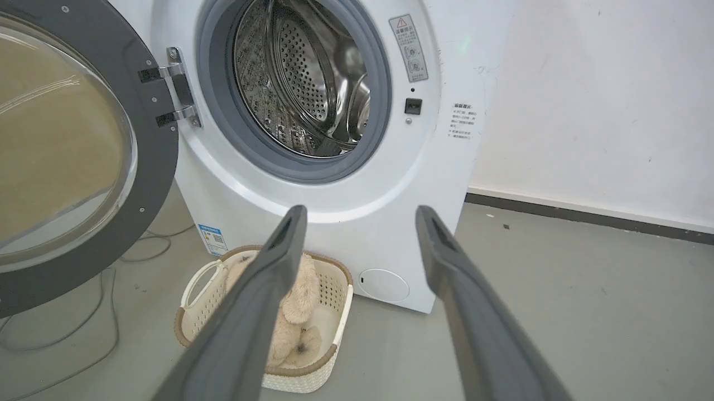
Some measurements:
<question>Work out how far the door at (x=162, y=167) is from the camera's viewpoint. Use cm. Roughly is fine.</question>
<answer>I'd estimate 49 cm.</answer>
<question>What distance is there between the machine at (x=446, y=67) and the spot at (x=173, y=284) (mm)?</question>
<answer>Close to 810 mm.</answer>
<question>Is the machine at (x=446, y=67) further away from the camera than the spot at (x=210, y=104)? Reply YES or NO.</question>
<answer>NO</answer>
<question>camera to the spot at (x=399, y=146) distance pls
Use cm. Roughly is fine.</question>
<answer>Approximately 43 cm.</answer>
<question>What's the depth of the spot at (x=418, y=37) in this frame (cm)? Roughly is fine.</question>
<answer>33 cm from the camera.</answer>
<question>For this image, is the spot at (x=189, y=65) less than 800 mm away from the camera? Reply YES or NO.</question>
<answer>YES</answer>
